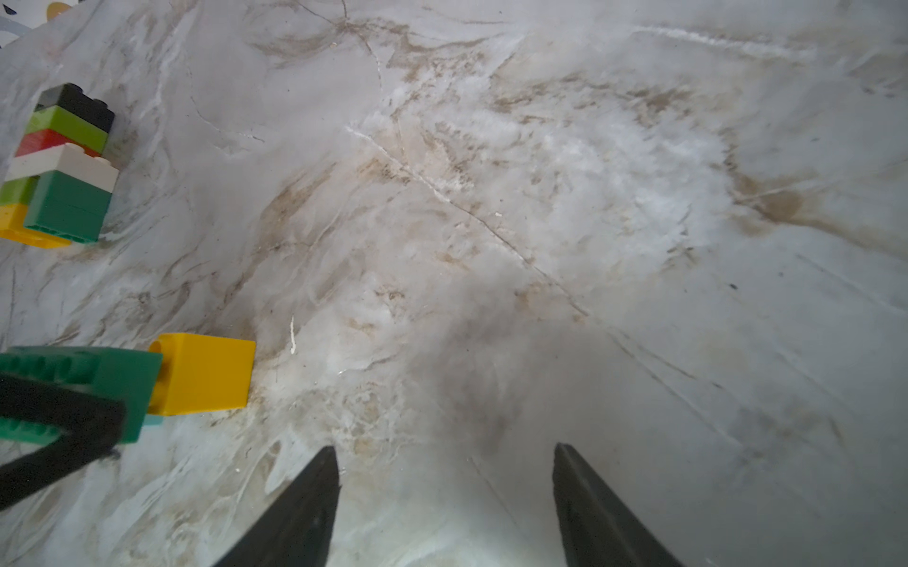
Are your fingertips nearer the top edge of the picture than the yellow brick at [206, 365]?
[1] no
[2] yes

1

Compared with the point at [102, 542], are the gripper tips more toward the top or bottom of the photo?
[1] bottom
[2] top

2

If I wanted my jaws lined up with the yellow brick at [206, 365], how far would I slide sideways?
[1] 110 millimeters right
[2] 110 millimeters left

2

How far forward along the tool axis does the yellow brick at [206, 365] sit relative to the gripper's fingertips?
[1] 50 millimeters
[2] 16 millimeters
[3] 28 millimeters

1

